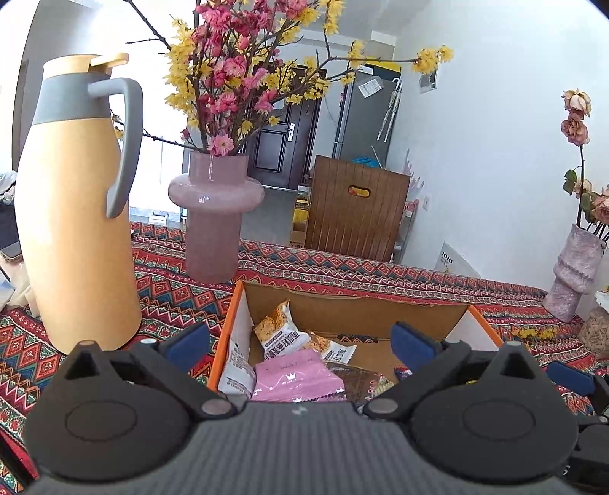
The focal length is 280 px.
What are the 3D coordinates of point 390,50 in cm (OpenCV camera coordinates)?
(114.0, -258.2, 279.4)

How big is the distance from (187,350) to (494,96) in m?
1.59

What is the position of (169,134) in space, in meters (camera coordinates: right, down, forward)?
(-1.224, -1.114, 2.299)

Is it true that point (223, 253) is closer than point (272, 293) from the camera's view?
No

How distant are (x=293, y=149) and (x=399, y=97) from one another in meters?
2.23

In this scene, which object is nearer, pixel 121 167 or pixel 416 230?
pixel 121 167

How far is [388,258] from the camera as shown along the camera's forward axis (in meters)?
1.17

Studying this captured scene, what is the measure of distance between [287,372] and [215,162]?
28.2cm

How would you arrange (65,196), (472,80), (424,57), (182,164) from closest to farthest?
(65,196) → (424,57) → (472,80) → (182,164)

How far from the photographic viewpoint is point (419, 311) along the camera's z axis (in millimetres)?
351

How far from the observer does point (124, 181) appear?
196mm

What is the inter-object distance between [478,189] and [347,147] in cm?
182.5

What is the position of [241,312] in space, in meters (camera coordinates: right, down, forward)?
(-0.064, 0.063, 0.297)

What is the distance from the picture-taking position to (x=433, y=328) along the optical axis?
0.37m

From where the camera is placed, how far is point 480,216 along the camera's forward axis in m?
1.17

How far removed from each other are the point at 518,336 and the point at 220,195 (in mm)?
573

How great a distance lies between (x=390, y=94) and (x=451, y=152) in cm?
147.6

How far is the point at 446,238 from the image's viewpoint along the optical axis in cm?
147.0

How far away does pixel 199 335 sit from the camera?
12.0cm

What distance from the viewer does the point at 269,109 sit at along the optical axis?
0.33 m

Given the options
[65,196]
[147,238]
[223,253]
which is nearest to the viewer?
[65,196]

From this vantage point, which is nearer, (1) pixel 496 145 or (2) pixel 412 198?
(1) pixel 496 145

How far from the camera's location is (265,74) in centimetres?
26.2
